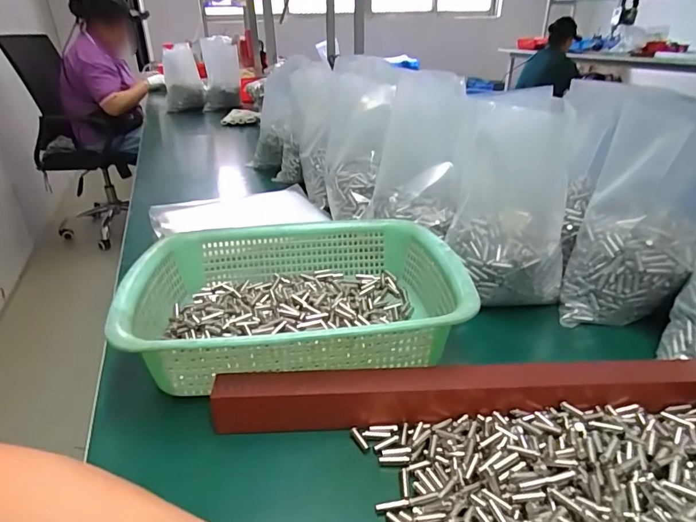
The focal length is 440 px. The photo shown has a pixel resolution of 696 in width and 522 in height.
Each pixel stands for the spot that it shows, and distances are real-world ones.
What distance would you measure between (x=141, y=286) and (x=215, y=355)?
0.405ft

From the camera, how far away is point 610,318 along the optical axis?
468 millimetres

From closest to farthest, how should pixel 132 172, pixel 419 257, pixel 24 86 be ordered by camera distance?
pixel 419 257 < pixel 24 86 < pixel 132 172

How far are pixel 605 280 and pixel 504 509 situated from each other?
281 mm

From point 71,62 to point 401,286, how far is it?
7.276 ft

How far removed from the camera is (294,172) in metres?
0.890

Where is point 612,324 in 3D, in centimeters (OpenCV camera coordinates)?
(28.0, 6.8, 47.1)

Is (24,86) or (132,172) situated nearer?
(24,86)

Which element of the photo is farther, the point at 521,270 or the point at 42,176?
the point at 42,176

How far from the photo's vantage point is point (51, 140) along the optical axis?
2.246 m

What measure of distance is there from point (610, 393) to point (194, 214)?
59.1 centimetres

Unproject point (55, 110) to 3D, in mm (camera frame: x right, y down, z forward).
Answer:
(-1369, -705, 2079)

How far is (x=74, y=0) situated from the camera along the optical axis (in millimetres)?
1919

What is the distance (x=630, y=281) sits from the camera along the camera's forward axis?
0.439 m

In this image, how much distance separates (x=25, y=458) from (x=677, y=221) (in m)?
0.585

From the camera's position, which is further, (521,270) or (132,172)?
(132,172)

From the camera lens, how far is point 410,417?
34.7 centimetres

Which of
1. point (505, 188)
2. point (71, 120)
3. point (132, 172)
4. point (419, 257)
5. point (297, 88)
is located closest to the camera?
point (419, 257)

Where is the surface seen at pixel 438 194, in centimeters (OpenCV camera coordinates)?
(11.9, -8.8, 58.5)

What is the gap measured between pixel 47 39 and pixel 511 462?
2800 millimetres

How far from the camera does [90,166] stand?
7.765ft

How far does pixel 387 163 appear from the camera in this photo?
1.819ft

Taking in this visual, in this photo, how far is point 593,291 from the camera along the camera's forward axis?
46.5 centimetres
